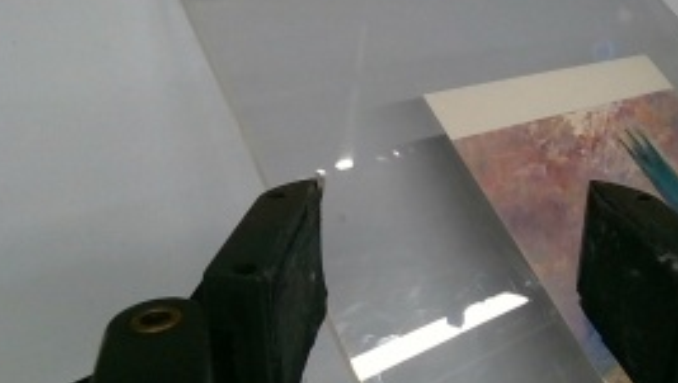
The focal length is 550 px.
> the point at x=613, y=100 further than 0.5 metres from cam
no
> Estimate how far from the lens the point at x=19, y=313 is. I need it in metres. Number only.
0.160
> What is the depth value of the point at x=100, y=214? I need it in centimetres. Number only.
17.8
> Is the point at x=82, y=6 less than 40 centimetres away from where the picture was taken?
yes
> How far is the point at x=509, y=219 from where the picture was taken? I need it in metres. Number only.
0.175
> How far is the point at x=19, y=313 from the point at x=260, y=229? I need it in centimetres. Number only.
10.6
